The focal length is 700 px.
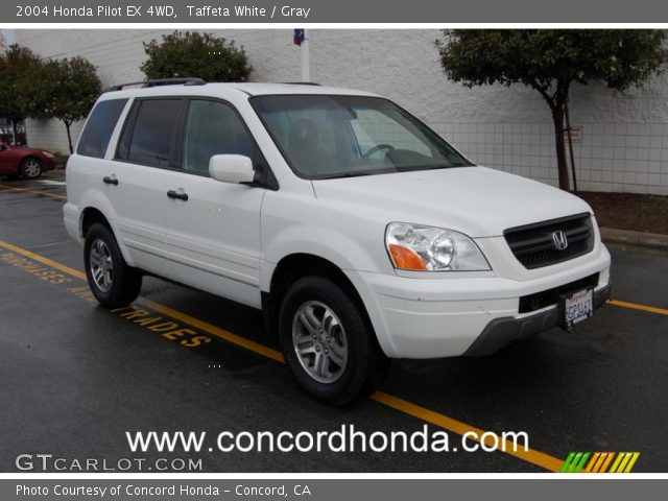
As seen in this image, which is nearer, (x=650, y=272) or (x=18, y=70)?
(x=650, y=272)

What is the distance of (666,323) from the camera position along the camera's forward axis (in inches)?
225

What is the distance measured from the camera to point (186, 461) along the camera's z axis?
11.8 feet

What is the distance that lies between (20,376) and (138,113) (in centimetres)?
233

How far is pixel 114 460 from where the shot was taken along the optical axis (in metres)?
3.60

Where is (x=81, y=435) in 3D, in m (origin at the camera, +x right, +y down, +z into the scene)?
(-1.40, 1.03, 3.87)

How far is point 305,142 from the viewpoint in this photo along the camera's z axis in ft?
15.3

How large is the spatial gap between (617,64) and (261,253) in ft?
25.2

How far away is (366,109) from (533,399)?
8.01 feet

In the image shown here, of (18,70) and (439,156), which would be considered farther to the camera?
(18,70)

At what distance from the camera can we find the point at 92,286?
6562 millimetres

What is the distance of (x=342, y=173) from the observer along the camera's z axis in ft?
14.6

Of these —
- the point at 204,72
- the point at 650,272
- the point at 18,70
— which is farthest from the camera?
the point at 18,70

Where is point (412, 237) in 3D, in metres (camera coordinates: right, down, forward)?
(0.42, -0.07, 3.71)

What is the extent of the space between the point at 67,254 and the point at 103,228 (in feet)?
10.8

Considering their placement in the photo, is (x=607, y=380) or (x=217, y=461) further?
(x=607, y=380)

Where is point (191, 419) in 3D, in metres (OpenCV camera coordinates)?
(-0.83, 0.98, 4.06)

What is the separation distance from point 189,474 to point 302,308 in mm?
1198

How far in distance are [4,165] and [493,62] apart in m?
16.3

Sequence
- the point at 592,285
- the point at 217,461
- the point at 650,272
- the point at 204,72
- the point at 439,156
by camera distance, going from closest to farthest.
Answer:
the point at 217,461 → the point at 592,285 → the point at 439,156 → the point at 650,272 → the point at 204,72

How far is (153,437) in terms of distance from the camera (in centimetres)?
384

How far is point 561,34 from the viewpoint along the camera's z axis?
9.85 metres

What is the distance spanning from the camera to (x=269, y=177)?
174 inches
